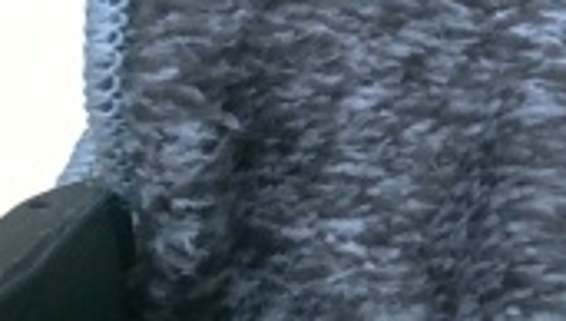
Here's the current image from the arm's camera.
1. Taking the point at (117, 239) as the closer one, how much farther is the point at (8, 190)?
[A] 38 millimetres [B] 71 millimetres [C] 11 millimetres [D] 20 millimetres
A
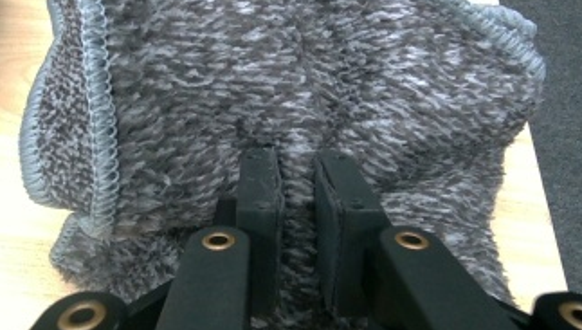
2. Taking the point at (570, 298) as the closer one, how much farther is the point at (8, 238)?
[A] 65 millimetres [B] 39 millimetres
A
